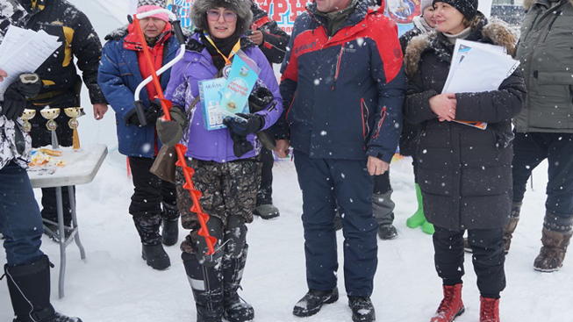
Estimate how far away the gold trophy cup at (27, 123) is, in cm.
310.7
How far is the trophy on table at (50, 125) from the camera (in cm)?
336.7
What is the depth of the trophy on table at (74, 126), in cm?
341.9
